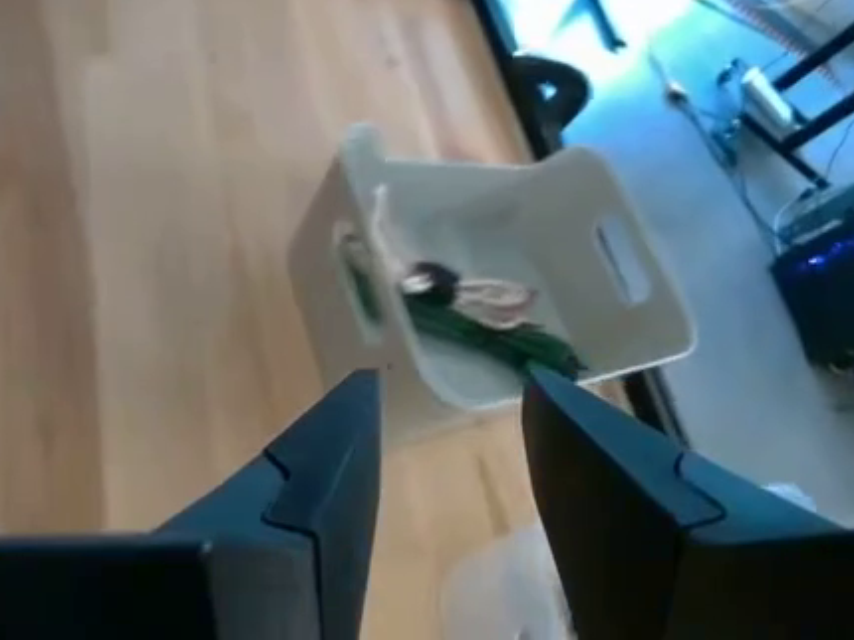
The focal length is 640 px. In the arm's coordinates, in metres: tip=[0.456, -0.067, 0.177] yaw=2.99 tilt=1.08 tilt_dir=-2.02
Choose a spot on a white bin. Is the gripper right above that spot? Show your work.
White bin: at (535, 225)
Going straight down, the gripper lands at: (191, 592)
Error right in the picture ≈ 0.176 m
Error up in the picture ≈ 0.237 m
Picture right, in the arm's axes = (cos(yaw), sin(yaw)) = (cos(2.99), sin(2.99)) = (-0.989, 0.151)
Picture up, in the arm's axes = (-sin(yaw), cos(yaw)) = (-0.151, -0.989)
Move = error right * picture right + error up * picture up = 0.176 * (-0.989, 0.151) + 0.237 * (-0.151, -0.989) = (-0.210, -0.208) m
Goal = tip + move = (0.456, -0.067) + (-0.210, -0.208) = (0.246, -0.275) m
Distance to move = sqrt((-0.210)^2 + (-0.208)^2) = 0.296 m
Lined up (within 0.02 m)? 0.296 >= 0.02, so no
